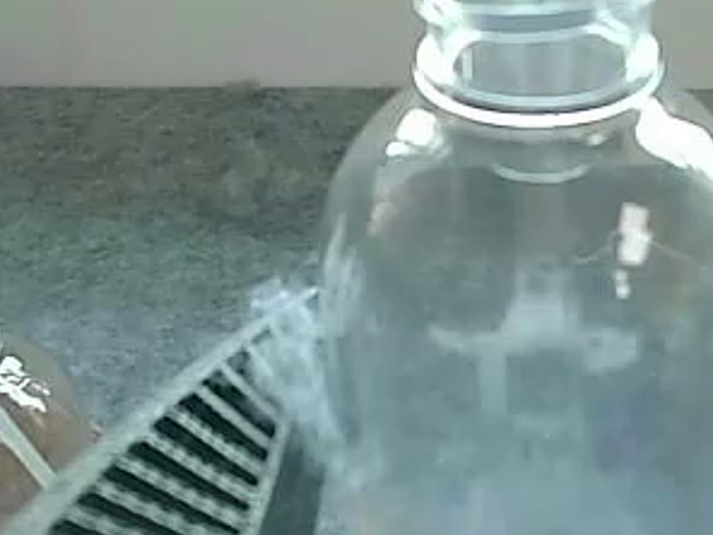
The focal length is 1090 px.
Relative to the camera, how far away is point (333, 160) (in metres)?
0.423

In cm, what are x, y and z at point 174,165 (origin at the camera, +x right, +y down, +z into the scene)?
(-7.0, -3.9, 41.9)

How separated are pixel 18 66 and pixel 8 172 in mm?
73

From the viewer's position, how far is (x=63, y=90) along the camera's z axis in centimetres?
46.8

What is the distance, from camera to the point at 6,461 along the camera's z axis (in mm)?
192

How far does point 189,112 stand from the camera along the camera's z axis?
45.4 centimetres

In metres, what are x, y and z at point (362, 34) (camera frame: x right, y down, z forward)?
(0.002, -0.099, 0.459)

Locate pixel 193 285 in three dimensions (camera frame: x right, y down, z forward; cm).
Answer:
(-5.3, 0.6, 35.9)

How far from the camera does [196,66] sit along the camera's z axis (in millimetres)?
467

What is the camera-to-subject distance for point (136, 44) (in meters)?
0.460

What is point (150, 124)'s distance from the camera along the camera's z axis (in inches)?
17.49

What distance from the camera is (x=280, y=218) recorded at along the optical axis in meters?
0.391

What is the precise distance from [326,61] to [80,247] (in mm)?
146

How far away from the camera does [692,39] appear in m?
0.462

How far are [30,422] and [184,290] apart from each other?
0.167m
